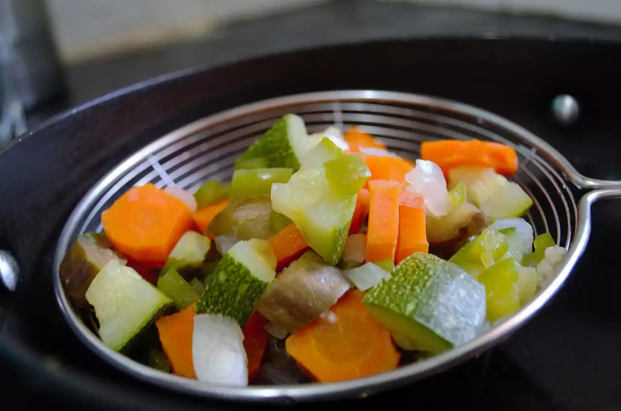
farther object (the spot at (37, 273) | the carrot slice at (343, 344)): the spot at (37, 273)
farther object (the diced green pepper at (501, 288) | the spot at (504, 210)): the spot at (504, 210)
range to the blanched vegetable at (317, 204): 21.4 cm
